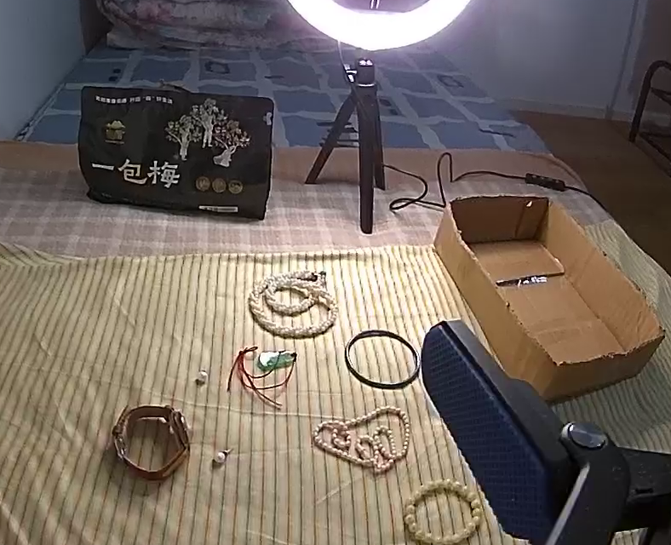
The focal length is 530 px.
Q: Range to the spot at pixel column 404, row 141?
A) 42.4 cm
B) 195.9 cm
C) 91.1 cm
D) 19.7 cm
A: C)
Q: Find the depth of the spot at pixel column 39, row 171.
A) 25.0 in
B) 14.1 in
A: A)
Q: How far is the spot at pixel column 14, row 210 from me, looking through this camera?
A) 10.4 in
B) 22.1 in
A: B)
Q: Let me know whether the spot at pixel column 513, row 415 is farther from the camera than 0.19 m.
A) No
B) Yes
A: A)
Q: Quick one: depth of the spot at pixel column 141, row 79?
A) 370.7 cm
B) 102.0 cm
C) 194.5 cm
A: B)
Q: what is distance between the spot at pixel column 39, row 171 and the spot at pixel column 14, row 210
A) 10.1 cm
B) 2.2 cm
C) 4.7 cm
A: A)
